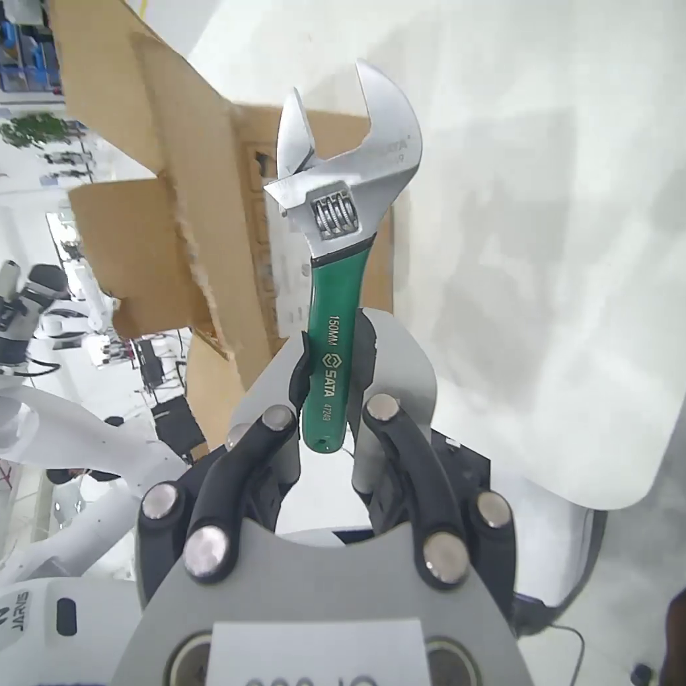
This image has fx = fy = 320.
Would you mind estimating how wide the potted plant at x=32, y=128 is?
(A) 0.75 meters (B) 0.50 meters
B
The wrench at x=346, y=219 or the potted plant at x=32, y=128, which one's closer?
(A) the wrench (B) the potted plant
A
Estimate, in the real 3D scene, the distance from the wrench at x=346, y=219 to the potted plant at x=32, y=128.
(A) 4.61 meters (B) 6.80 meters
B
